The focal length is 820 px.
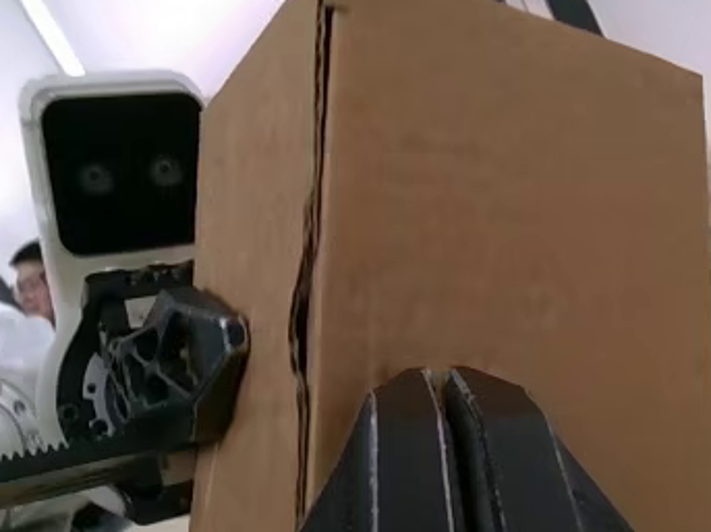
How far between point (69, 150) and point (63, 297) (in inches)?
1.40

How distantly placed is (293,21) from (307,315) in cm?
4.0

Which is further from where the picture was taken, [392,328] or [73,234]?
[73,234]

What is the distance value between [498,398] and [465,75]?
0.162 feet

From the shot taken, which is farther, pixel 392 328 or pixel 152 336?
pixel 152 336

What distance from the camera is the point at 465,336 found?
0.107m

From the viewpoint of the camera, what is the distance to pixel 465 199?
11.0 centimetres

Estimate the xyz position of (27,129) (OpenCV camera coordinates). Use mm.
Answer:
(-76, -32, 195)

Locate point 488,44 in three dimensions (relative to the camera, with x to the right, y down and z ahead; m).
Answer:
(0.019, -0.031, 0.116)

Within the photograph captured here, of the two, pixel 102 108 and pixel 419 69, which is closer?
pixel 419 69

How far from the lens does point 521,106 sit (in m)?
0.117

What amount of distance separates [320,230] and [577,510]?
4.9 cm

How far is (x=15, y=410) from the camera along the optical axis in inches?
10.18

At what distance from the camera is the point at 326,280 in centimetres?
10.0

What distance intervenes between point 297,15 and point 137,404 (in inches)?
3.44

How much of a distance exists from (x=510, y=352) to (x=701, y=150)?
0.172 feet

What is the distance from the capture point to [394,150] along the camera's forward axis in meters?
0.106

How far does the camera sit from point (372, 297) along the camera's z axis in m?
0.102

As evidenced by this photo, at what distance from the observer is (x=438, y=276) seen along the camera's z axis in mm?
107

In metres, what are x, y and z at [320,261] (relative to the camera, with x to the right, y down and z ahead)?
(-0.004, 0.000, 0.101)

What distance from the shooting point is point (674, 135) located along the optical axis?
130mm
